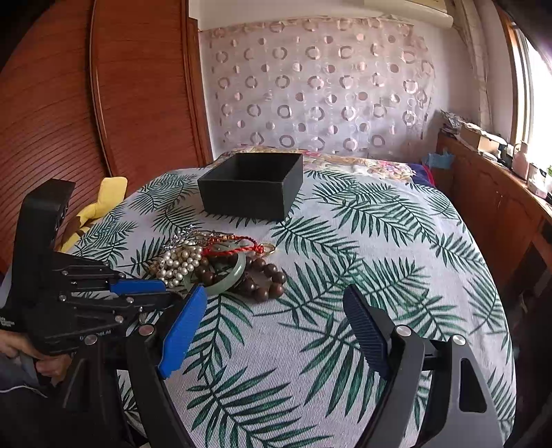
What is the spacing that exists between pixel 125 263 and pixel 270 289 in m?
0.209

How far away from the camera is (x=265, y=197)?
266 mm

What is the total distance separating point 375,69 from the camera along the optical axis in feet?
4.455

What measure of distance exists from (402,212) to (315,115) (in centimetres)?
192.5

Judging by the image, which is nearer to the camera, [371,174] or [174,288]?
[174,288]

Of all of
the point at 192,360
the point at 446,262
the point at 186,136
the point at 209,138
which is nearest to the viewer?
the point at 192,360

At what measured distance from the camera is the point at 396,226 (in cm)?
25.6

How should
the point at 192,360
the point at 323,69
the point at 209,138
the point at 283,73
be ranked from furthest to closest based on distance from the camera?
the point at 209,138
the point at 283,73
the point at 323,69
the point at 192,360

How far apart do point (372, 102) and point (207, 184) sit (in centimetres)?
201.2

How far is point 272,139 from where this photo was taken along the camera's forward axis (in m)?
2.108

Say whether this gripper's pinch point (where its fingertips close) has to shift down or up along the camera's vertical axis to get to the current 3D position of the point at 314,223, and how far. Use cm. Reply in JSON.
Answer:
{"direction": "up", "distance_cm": 4.8}

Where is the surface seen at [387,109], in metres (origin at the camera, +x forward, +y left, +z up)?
(1.559, -1.064, 1.164)

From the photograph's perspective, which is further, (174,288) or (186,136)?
(186,136)

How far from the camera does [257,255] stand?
23.1cm

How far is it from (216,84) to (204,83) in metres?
0.161

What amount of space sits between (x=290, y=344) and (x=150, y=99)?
1.264 meters

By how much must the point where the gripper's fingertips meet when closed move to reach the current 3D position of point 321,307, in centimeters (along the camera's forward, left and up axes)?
(4.6, -4.0, -3.0)

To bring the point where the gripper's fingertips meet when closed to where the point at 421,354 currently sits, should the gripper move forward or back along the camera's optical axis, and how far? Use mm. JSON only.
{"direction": "back", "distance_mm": 75}

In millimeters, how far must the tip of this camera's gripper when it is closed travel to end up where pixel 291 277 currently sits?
80

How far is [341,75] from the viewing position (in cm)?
151.1

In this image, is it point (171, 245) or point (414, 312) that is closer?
point (414, 312)

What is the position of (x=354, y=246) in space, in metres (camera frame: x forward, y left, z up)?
(0.234, -0.092, -0.016)

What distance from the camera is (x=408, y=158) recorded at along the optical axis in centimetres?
174.7

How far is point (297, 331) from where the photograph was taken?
0.523ft

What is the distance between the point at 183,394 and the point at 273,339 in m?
0.087

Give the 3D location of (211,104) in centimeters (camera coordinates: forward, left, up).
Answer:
(200.2, 71.0, 143.5)

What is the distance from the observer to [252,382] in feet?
0.415
